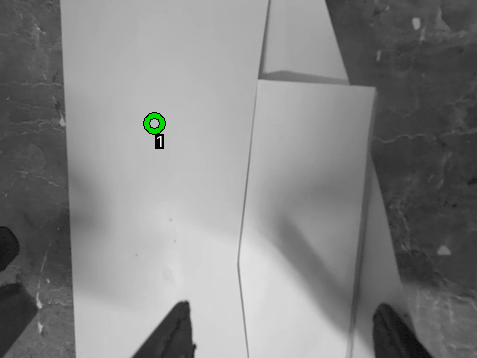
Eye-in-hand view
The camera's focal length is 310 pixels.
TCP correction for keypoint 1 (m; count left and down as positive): (+0.06, -0.03)
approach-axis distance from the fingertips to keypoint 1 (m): 0.07
